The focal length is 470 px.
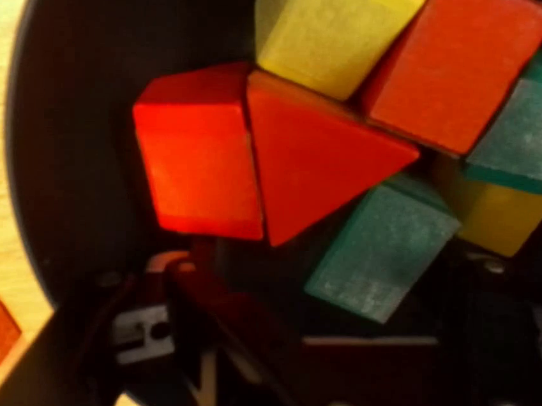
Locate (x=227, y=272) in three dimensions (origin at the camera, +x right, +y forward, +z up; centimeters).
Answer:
(-1.5, 15.9, -2.4)

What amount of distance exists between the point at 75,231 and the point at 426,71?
8.9 centimetres

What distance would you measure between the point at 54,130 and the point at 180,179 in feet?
0.103

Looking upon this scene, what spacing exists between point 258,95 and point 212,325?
50mm

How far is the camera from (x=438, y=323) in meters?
0.146

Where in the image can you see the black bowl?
(75, 94)

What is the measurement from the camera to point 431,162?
14.1cm

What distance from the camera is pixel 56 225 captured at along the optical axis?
0.344 ft

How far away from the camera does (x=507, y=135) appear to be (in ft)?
0.368

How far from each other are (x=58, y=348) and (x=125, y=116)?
2.41 inches

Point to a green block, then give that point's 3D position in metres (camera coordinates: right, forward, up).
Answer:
[381,252], at (0.030, 0.132, -0.014)

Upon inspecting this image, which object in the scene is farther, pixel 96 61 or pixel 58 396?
pixel 96 61

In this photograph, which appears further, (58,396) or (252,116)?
(252,116)

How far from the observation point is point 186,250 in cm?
14.2

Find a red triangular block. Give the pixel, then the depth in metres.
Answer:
(316, 157), 0.112 metres

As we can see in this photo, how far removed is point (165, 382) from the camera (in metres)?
0.121

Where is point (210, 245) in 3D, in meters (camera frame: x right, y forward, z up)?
(-0.018, 0.136, -0.012)

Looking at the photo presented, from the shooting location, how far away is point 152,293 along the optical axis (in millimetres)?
115

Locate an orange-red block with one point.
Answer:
[464, 61]

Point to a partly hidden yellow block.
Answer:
[505, 211]

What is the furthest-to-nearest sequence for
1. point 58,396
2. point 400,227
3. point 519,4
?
point 400,227
point 519,4
point 58,396

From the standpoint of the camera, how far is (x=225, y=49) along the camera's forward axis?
0.442 feet
